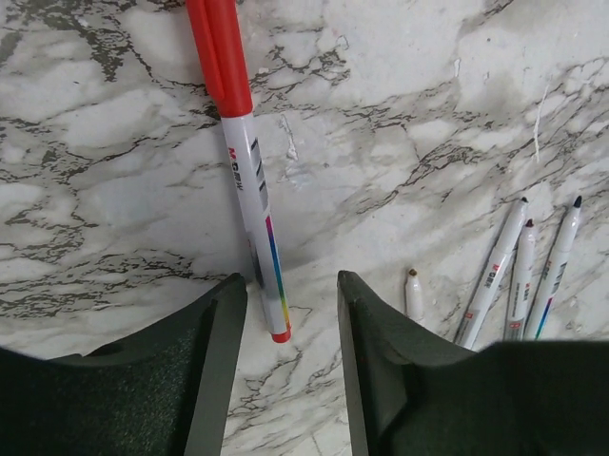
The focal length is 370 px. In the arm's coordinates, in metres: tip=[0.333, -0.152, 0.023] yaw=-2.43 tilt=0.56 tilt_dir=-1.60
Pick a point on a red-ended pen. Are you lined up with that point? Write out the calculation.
Red-ended pen: at (214, 23)
Going straight down, the gripper lands at: (282, 267)
Offset right in the picture ~ -0.021 m
Offset up in the picture ~ 0.089 m
Picture right, in the arm's axes = (cos(yaw), sin(yaw)) = (cos(-2.43), sin(-2.43)) = (-0.757, -0.653)
Picture up, in the arm's axes = (-sin(yaw), cos(yaw)) = (0.653, -0.757)
Move = offset right * picture right + offset up * picture up = -0.021 * (-0.757, -0.653) + 0.089 * (0.653, -0.757) = (0.074, -0.054) m
Goal = tip + move = (0.333, -0.152) + (0.074, -0.054) = (0.407, -0.206) m
Distance to move = sqrt(0.074**2 + (-0.054)**2) = 0.092 m
Lined up (within 0.02 m)? 0.092 >= 0.02, so no
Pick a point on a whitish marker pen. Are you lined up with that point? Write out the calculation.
Whitish marker pen: at (500, 256)
Going straight down, the gripper lands at: (282, 267)
Offset right in the picture ~ 0.124 m
Offset up in the picture ~ -0.021 m (measured in the arm's xy plane; from this camera angle, the point appears above the landing spot)
Picture right, in the arm's axes = (cos(yaw), sin(yaw)) = (cos(-2.43), sin(-2.43)) = (-0.757, -0.653)
Picture up, in the arm's axes = (-sin(yaw), cos(yaw)) = (0.653, -0.757)
Move = offset right * picture right + offset up * picture up = 0.124 * (-0.757, -0.653) + (-0.021) * (0.653, -0.757) = (-0.108, -0.065) m
Goal = tip + move = (0.333, -0.152) + (-0.108, -0.065) = (0.225, -0.217) m
Distance to move = sqrt((-0.108)**2 + (-0.065)**2) = 0.126 m
Lined up (within 0.02 m)? 0.126 >= 0.02, so no
